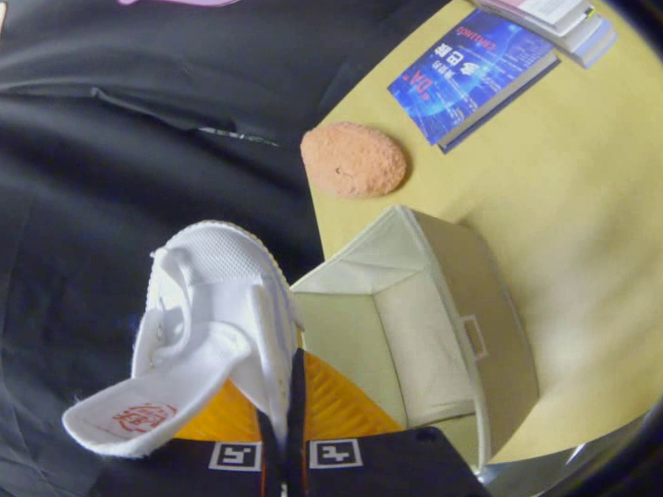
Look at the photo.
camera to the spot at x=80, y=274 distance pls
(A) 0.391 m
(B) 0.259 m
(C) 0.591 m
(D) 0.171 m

(A)

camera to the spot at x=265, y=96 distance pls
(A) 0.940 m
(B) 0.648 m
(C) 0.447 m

(B)

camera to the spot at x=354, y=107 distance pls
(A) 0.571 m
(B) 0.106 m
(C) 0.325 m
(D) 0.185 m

(A)

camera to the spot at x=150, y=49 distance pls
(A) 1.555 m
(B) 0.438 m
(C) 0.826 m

(B)

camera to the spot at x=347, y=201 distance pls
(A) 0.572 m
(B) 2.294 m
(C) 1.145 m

(A)

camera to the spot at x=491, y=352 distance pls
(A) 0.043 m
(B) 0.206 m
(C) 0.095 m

(B)

